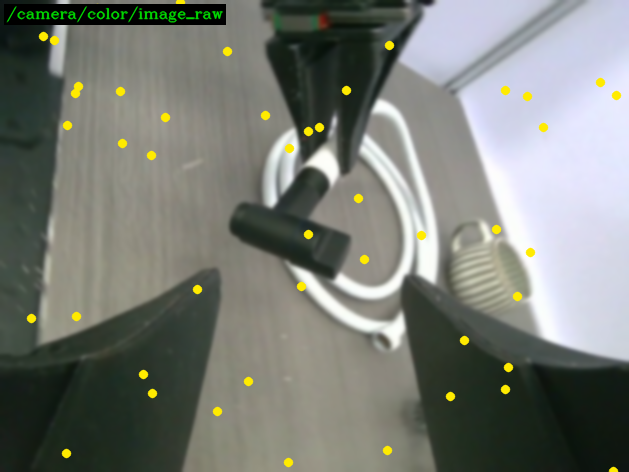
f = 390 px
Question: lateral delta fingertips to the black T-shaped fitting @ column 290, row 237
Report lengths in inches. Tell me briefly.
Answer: Close to 0.4 inches left.

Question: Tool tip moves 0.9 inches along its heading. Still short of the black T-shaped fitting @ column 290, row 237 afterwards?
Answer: Yes

